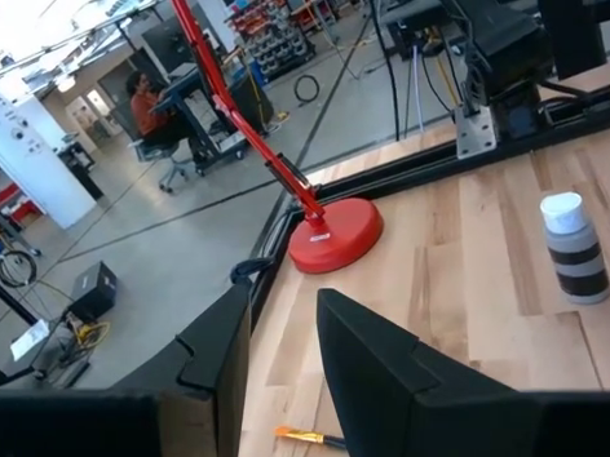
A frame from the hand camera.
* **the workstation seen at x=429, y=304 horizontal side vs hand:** Right
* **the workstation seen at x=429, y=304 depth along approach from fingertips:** 296mm
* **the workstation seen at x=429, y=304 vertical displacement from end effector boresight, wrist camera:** Down: 169mm
